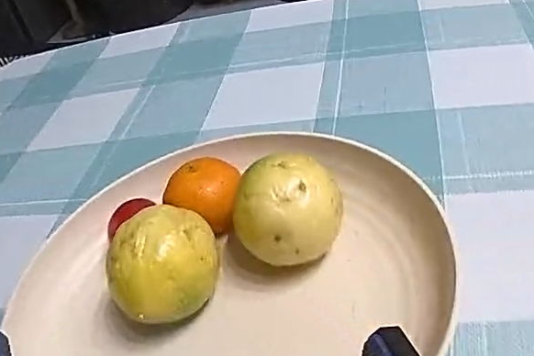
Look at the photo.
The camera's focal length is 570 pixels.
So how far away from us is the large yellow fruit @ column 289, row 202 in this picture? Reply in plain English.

The distance between the lens and the large yellow fruit @ column 289, row 202 is 22cm.

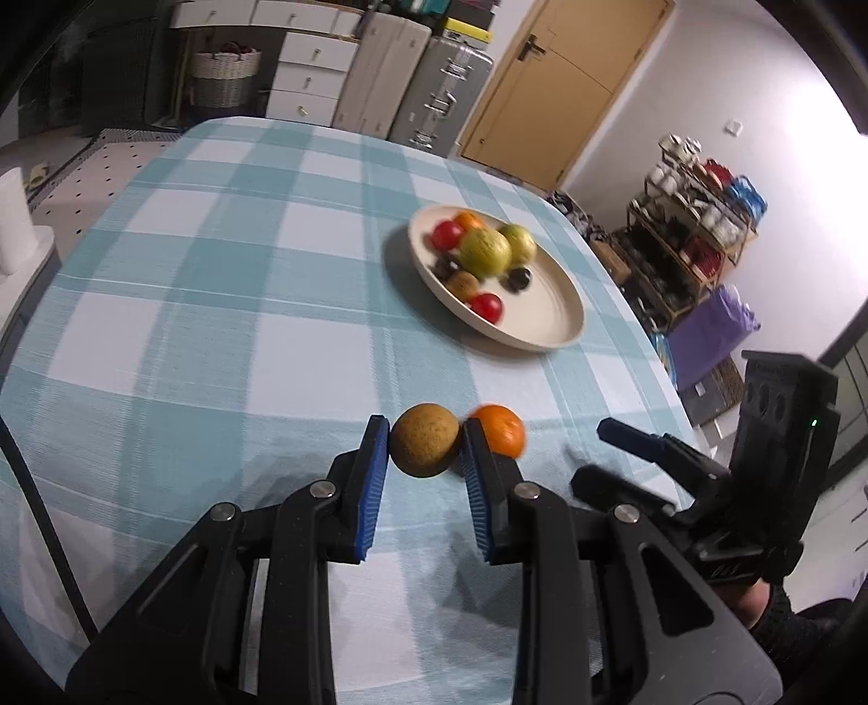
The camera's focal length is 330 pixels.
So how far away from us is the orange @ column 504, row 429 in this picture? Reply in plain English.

The distance between the lens and the orange @ column 504, row 429 is 18cm.

